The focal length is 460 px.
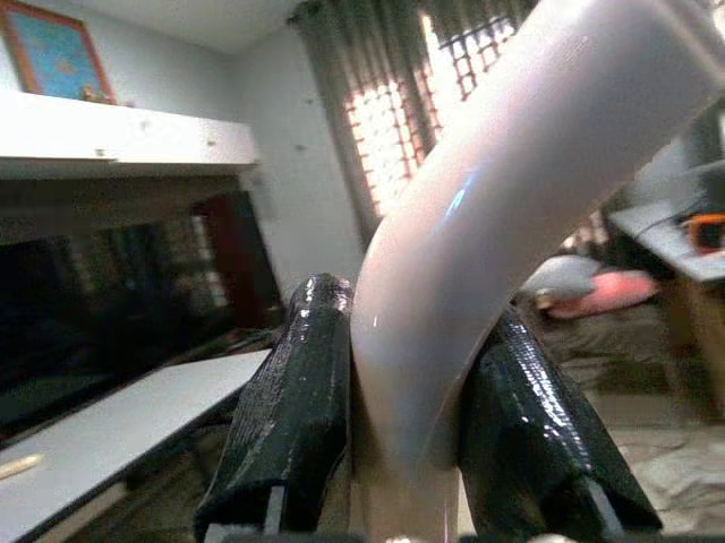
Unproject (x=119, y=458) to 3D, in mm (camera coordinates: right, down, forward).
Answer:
(-473, 375, 890)

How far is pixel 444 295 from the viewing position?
2.45 inches

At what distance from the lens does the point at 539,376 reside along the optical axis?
0.06 meters

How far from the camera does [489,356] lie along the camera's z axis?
0.06 m

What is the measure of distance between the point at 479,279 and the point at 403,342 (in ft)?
0.04

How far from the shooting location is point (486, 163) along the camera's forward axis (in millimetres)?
60

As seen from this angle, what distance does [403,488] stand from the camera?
72mm

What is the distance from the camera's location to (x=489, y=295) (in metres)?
0.06

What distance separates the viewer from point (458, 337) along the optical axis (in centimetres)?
6.4

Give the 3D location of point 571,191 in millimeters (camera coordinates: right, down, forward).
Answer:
(27, -10, 61)

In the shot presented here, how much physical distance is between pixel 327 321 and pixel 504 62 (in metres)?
0.04

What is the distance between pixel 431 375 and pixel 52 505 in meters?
1.00

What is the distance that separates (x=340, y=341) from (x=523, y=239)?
0.096 feet

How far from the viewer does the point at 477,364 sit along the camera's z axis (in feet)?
0.21

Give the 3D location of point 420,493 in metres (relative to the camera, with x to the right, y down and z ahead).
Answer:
(0.009, 0.036, 0.073)

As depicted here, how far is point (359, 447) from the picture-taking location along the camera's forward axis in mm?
72

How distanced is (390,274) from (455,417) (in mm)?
24

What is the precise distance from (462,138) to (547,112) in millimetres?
11
